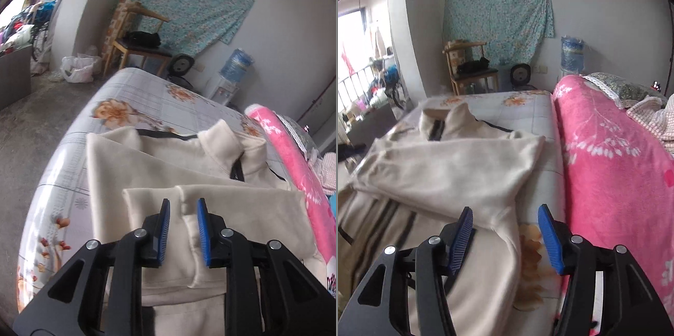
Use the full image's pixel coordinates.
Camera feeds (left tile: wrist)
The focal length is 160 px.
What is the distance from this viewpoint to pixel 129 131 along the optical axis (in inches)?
8.90

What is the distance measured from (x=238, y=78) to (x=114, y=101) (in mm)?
1682

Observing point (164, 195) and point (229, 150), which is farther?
point (229, 150)

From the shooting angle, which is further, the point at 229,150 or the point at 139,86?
the point at 139,86

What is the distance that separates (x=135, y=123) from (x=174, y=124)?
87 mm

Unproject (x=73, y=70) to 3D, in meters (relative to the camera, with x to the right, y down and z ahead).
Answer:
(-0.791, -0.763, 0.931)

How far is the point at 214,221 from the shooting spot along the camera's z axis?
3.52 inches

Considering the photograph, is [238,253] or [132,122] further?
[132,122]

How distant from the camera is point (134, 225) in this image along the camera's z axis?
140mm

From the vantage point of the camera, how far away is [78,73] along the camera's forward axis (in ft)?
3.102

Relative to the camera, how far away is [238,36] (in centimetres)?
117.2

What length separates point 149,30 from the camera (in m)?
1.193

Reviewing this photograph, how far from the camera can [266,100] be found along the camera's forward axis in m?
1.756

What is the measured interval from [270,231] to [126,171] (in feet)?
0.852

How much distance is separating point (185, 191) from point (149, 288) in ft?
0.396

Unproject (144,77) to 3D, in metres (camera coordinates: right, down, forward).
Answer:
(-0.074, -0.264, 0.411)

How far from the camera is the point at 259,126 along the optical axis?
543 millimetres
